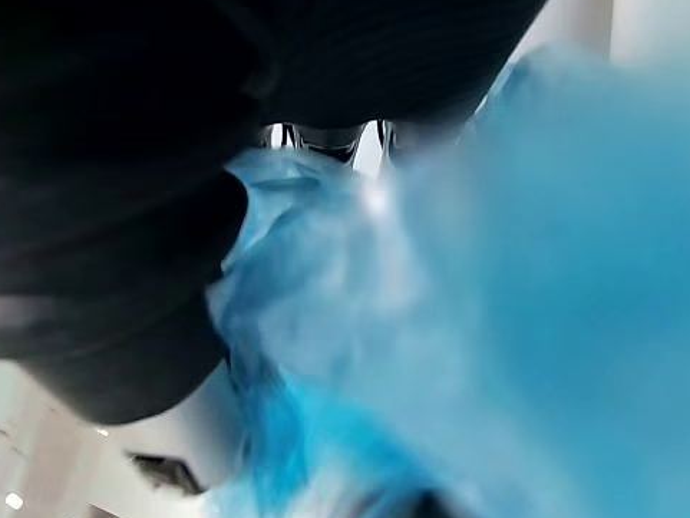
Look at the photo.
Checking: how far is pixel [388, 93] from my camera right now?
6.1 centimeters

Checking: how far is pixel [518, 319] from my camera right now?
16.0 centimeters

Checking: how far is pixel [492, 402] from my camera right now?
14.4 centimeters

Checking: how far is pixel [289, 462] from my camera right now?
10.1 centimeters

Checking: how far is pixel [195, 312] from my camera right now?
7.0 centimeters

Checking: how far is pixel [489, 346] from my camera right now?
15.3 centimeters

